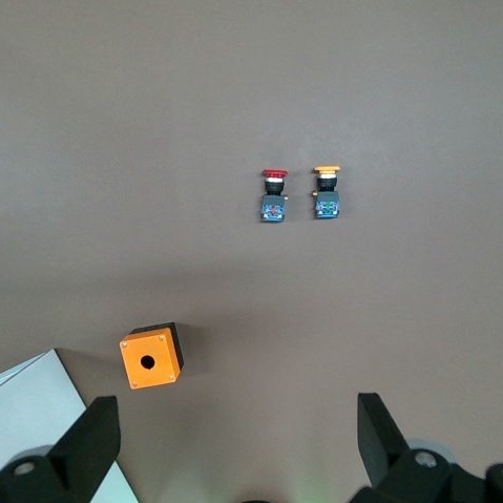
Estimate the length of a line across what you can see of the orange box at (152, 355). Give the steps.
Real size ≈ 8.4 cm
Opposite edges: (124, 361), (179, 350)
Apparent size = √((179 − 124)² + (361 − 350)²) = 56 px
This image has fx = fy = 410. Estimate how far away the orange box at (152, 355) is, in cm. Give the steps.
Depth = focal length × real size / apparent size = 410 × 8.4 / 56 = 61.5 cm
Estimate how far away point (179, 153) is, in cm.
63.1
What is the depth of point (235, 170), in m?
0.632
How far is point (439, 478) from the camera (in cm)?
9.7
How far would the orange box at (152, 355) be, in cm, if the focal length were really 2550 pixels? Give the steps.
Depth = focal length × real size / apparent size = 2550 × 8.4 / 56 = 382.5 cm
